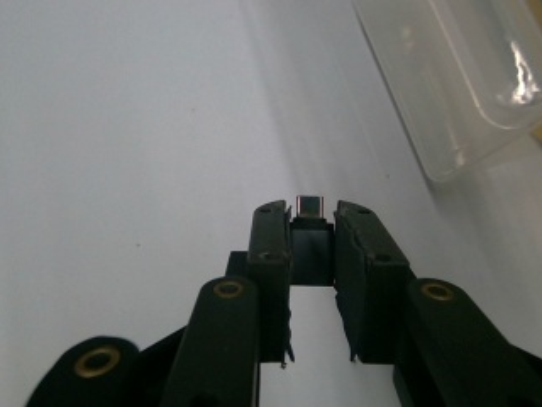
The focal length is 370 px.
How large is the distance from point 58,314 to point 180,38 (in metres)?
0.152

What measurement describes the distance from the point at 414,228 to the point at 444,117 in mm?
62

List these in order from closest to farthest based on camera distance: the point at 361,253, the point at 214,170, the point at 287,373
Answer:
1. the point at 361,253
2. the point at 287,373
3. the point at 214,170

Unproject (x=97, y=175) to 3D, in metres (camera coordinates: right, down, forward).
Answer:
(-0.086, -0.014, 0.183)

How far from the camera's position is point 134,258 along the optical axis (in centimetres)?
17.4

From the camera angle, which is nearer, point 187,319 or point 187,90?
point 187,319

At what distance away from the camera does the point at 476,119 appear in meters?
0.191

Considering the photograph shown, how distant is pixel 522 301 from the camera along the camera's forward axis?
0.170 meters

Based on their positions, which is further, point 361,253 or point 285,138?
point 285,138

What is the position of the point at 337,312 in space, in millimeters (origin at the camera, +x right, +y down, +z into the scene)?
(31, 50, 168)

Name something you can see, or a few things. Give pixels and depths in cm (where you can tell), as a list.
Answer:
- pulled-out clear plastic drawer (464, 77)
- small black metal-tipped plug (309, 209): 9.0 cm

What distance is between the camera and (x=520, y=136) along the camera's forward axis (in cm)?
18.8

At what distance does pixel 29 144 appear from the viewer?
0.610 ft

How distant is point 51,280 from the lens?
0.561 ft

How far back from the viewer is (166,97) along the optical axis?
0.192 metres

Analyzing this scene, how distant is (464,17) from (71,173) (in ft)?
0.746

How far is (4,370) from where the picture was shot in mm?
162

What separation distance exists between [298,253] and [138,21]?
180 mm
